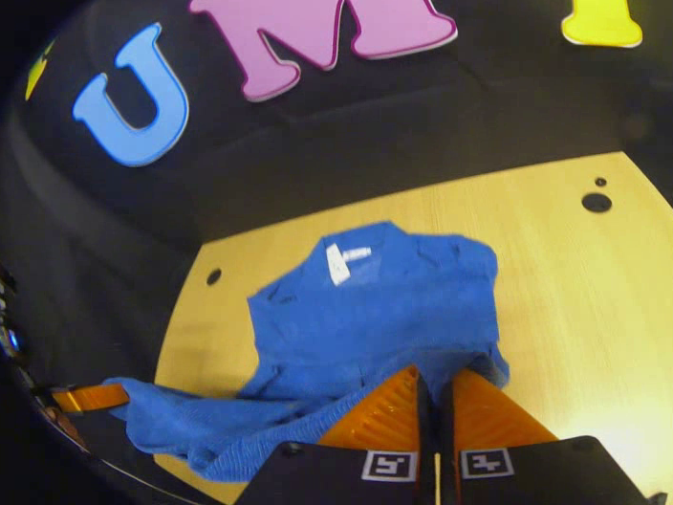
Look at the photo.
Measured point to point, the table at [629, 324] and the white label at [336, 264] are 19 inches apart.
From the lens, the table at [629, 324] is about 9 inches away.
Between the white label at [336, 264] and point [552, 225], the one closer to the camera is point [552, 225].
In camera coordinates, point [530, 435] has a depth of 3 inches.
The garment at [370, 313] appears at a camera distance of 18 inches.
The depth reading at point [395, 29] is 12 inches.
